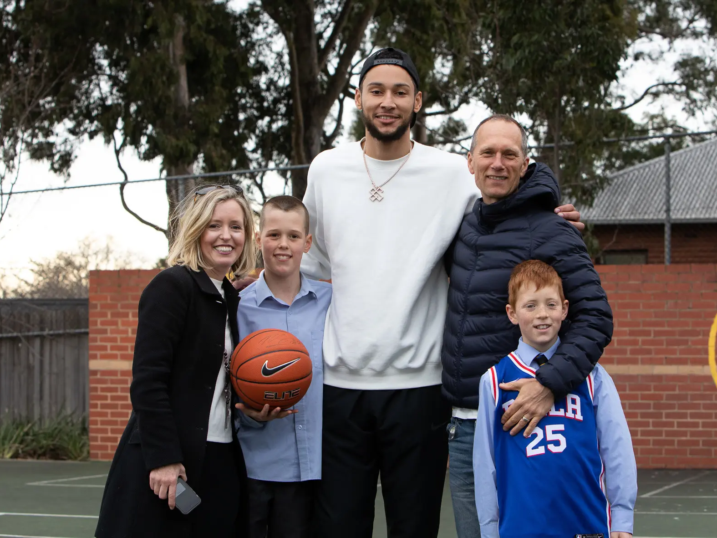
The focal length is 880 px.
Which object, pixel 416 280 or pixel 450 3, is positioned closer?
pixel 416 280

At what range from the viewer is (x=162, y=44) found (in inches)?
540

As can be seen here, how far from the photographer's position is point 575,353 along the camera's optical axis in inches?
114

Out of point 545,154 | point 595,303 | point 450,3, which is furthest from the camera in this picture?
point 450,3

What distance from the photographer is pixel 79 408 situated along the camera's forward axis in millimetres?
11678

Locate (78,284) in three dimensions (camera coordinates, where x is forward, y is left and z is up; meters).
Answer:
(12.17, 3.87, -0.21)

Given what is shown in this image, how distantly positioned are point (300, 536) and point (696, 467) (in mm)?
6556

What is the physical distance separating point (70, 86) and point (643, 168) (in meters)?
15.4

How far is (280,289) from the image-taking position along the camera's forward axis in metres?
3.70

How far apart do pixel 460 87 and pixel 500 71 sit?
5.29m

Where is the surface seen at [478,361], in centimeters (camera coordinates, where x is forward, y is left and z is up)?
(316, -43, -33)

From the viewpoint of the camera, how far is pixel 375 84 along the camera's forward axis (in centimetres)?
352

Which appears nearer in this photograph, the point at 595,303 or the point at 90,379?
the point at 595,303

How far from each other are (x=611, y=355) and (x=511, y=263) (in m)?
6.25

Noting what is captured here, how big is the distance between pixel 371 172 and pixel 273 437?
114 centimetres

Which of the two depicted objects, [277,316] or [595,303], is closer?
[595,303]

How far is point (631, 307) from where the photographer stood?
29.4ft

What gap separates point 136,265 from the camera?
35.6 feet

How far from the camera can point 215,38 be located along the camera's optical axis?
50.5ft

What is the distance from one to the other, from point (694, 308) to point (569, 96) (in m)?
2.81

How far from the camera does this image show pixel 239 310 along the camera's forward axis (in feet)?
12.0

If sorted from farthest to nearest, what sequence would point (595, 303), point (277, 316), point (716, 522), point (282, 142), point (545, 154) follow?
point (282, 142) > point (545, 154) > point (716, 522) > point (277, 316) > point (595, 303)

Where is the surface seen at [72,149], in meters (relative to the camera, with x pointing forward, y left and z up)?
(16.45, 5.34, 2.23)
